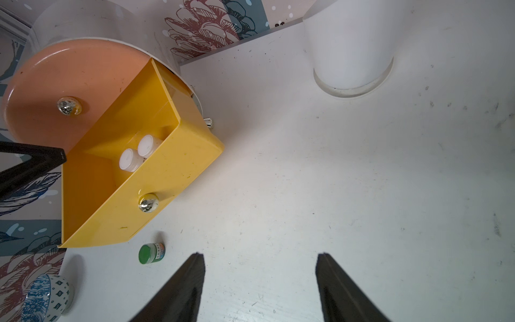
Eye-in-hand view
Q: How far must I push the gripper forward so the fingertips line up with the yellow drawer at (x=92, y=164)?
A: 21.1 cm
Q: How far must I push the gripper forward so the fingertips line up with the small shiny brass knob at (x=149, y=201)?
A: 11.6 cm
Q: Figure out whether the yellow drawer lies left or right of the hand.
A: left
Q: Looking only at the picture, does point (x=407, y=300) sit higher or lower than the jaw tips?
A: lower
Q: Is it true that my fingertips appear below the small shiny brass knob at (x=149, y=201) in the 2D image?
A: yes
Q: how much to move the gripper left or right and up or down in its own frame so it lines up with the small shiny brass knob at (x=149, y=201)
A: 13.8 cm to the left / 5.8 cm down
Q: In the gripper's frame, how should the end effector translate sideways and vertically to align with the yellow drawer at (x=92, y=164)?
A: 29.2 cm to the left / 6.0 cm down
